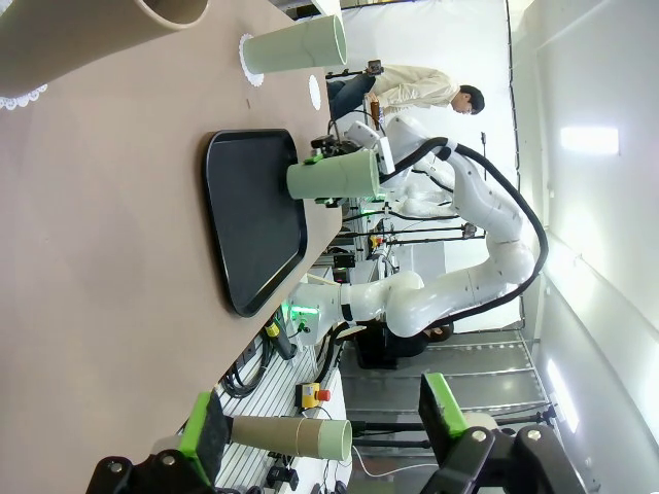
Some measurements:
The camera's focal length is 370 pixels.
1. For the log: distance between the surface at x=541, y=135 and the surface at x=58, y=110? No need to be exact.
Around 407 cm, point to point.
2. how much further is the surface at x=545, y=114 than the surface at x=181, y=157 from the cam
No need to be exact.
276 cm more distance.
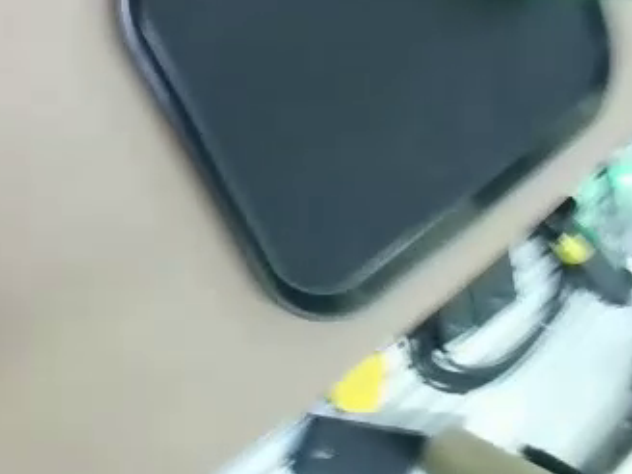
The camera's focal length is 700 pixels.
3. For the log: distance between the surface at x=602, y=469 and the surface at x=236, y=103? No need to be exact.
Around 87 cm, point to point.
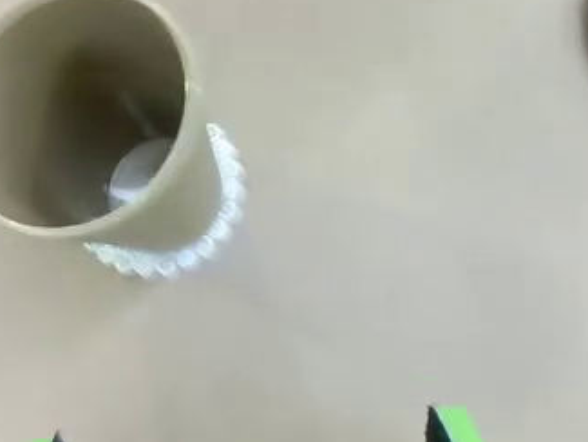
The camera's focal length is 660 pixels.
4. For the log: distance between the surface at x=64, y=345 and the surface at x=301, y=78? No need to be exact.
Around 20 cm, point to point.
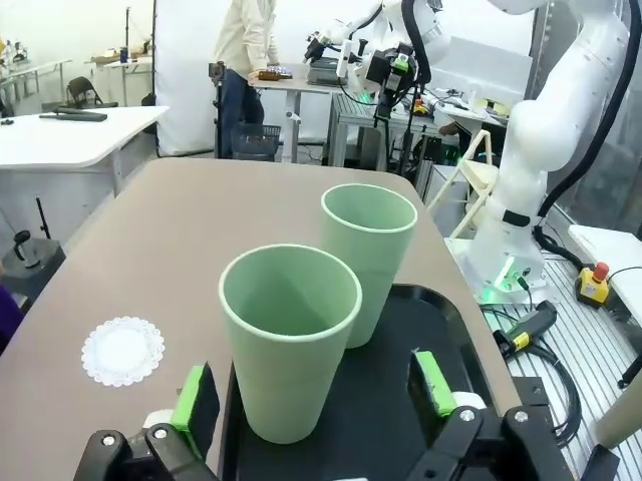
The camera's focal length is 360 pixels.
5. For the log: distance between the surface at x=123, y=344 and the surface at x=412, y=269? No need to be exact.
Around 40 cm, point to point.
